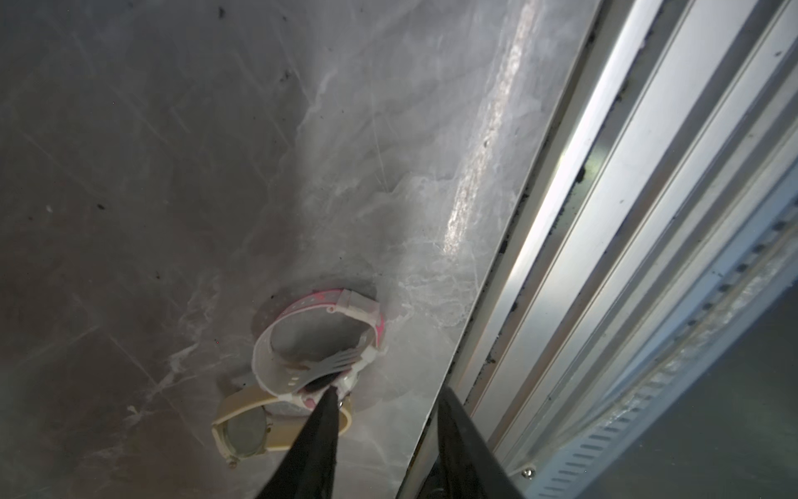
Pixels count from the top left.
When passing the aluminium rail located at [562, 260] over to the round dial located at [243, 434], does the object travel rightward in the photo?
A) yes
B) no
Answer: B) no
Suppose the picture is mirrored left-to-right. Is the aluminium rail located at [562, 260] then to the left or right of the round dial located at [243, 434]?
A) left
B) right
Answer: A) left
